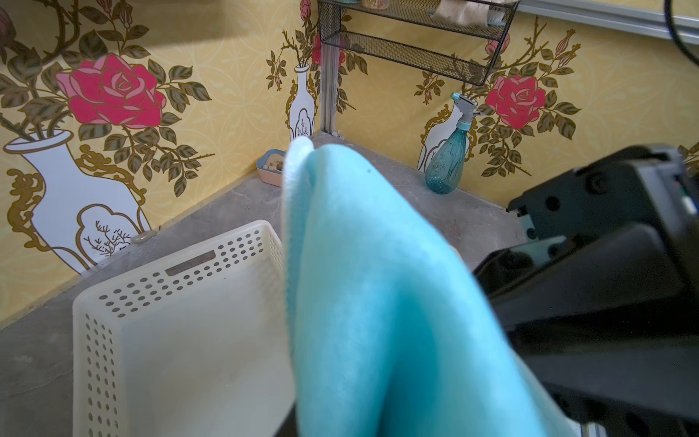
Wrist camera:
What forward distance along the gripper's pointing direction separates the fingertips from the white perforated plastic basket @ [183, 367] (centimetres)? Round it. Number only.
15
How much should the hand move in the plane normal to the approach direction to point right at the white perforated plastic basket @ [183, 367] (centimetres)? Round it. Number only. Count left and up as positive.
23, -24
